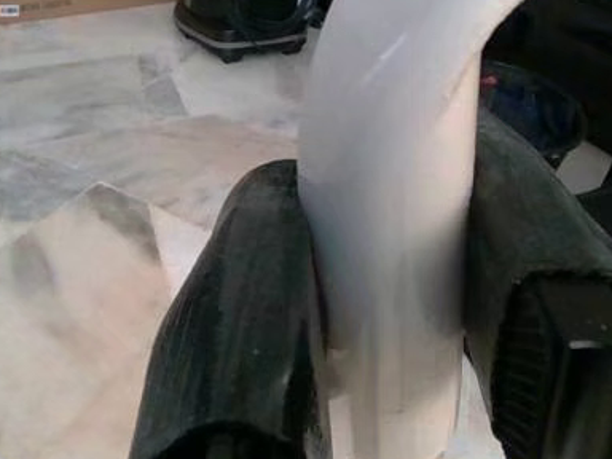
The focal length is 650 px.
[request] what's the real distance the point at x=7, y=432 to the point at x=104, y=252
Report lengths in centimeters.
[reply] 30.3 centimeters
[request] How much greater is the camera distance to the point at x=85, y=286 than to the point at x=306, y=184 in centimeters?
[reply] The point at x=85, y=286 sits 88.9 centimeters further back.
[request] How much greater is the camera distance to the point at x=53, y=176 than to the point at x=7, y=432 in centimeters?
[reply] It's 32.8 centimeters deeper.
[request] Depth of the point at x=31, y=360 from the viewer in centimeters?
[reply] Depth: 87.4 centimeters.
